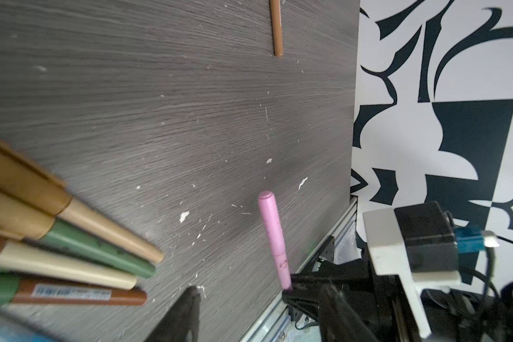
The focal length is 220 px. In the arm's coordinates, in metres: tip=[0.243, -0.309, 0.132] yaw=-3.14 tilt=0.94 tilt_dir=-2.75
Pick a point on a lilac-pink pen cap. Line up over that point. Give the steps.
Lilac-pink pen cap: at (268, 206)
Where the gripper would land: (133, 232)
Gap right in the image ≈ 0.058 m
Gap up in the image ≈ 0.020 m
Image right, in the arm's axes = (cos(yaw), sin(yaw)) = (cos(-3.14), sin(-3.14)) = (-1.000, -0.002)
Image up, in the arm's axes = (-sin(yaw), cos(yaw)) = (0.002, -1.000)
Move = gap right · image right + gap up · image up = 0.058 · (-1.000, -0.002) + 0.020 · (0.002, -1.000) = (-0.058, -0.020) m
New position = tip + move = (0.243, -0.309) + (-0.058, -0.020) = (0.185, -0.329) m
Length of the move = √((-0.058)² + (-0.020)²) = 0.061 m
Lined up before moving (within 0.02 m)? 0.061 ≥ 0.02, so no
